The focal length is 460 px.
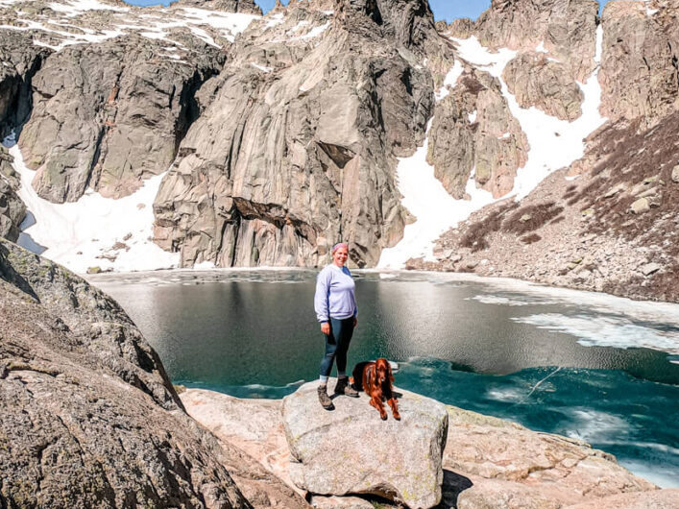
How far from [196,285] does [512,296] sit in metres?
34.5

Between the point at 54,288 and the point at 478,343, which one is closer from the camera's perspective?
the point at 54,288

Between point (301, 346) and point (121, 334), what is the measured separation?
16281mm

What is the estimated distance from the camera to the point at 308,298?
4065 cm

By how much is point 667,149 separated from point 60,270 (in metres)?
58.4

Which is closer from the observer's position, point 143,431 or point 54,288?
point 143,431

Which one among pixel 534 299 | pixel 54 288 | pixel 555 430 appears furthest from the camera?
pixel 534 299

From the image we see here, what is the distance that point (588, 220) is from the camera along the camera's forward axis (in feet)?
158

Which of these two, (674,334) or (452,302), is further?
(452,302)

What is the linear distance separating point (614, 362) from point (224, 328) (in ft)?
69.9

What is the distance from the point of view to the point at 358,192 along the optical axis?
6811cm

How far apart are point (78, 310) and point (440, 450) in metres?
6.82

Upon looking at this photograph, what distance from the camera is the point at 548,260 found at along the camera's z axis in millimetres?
45901

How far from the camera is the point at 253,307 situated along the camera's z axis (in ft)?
121

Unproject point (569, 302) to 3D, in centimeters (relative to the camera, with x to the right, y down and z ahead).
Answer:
(1692, 337, 3357)

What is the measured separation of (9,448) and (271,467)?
5.89 meters

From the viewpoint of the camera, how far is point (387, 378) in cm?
792

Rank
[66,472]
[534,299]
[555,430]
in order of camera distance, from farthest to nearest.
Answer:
[534,299], [555,430], [66,472]

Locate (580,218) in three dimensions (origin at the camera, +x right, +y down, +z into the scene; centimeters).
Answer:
(2662, -408, 4964)

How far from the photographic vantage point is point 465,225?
65997mm

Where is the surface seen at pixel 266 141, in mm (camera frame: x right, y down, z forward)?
(-12034, -19047, 76325)

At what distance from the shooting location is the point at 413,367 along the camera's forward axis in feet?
68.5

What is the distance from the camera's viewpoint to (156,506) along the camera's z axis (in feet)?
13.2
